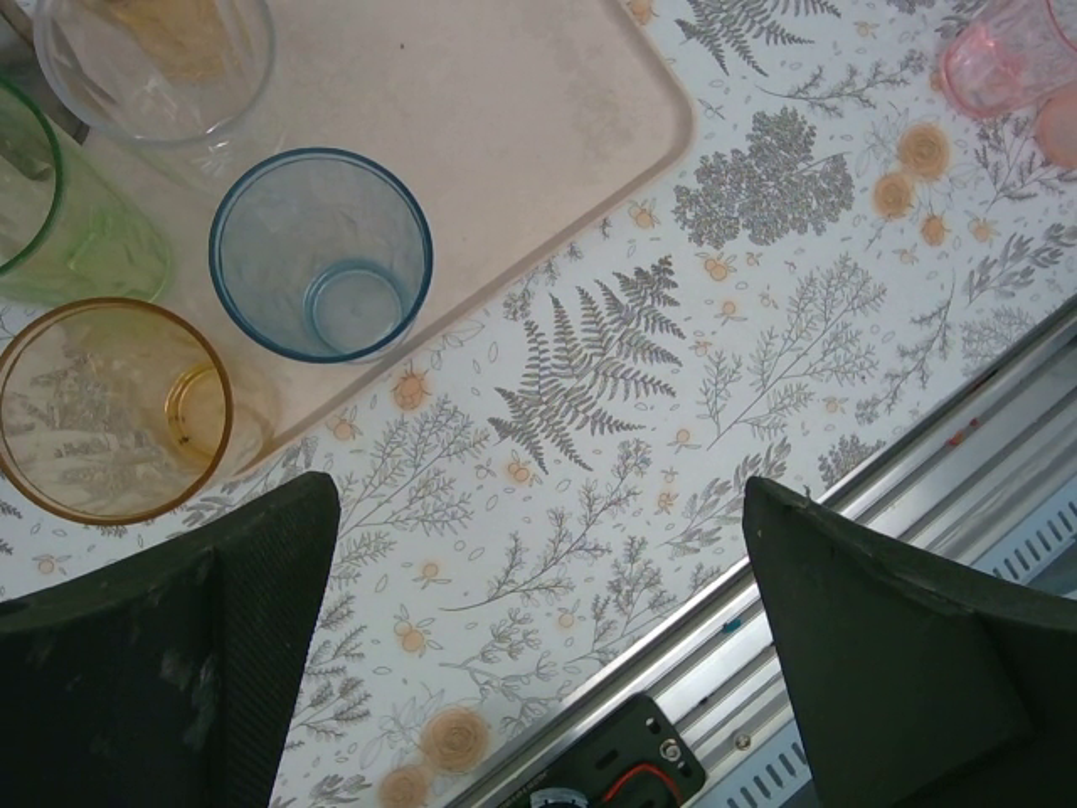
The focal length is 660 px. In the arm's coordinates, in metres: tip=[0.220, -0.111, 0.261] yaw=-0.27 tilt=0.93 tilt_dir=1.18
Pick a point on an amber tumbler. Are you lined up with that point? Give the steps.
Amber tumbler: at (111, 408)
Going straight down, the gripper lands at: (477, 458)
Gap right in the picture ≈ -0.175 m
Gap up in the picture ≈ 0.026 m
Picture right, in the arm's axes = (cos(yaw), sin(yaw)) = (cos(-0.27), sin(-0.27)) = (0.964, -0.267)
Picture up, in the arm's axes = (-sin(yaw), cos(yaw)) = (0.267, 0.964)
Move = gap right × picture right + gap up × picture up = -0.175 × (0.964, -0.267) + 0.026 × (0.267, 0.964) = (-0.162, 0.072) m
Target = tip + move = (0.220, -0.111) + (-0.162, 0.072) = (0.058, -0.039) m
Length of the move = √((-0.162)² + 0.072²) = 0.177 m
Lined up (within 0.02 m)? 0.177 ≥ 0.02, so no
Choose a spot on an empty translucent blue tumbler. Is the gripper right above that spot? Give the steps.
Empty translucent blue tumbler: at (320, 251)
Going straight down, the gripper lands at: (477, 458)
Gap right in the picture ≈ -0.088 m
Gap up in the picture ≈ 0.114 m
Picture right, in the arm's axes = (cos(yaw), sin(yaw)) = (cos(-0.27), sin(-0.27)) = (0.964, -0.267)
Picture up, in the arm's axes = (-sin(yaw), cos(yaw)) = (0.267, 0.964)
Move = gap right × picture right + gap up × picture up = -0.088 × (0.964, -0.267) + 0.114 × (0.267, 0.964) = (-0.054, 0.133) m
Target = tip + move = (0.220, -0.111) + (-0.054, 0.133) = (0.166, 0.022) m
Length of the move = √((-0.054)² + 0.133²) = 0.144 m
Lined up (within 0.02 m)? 0.144 ≥ 0.02, so no
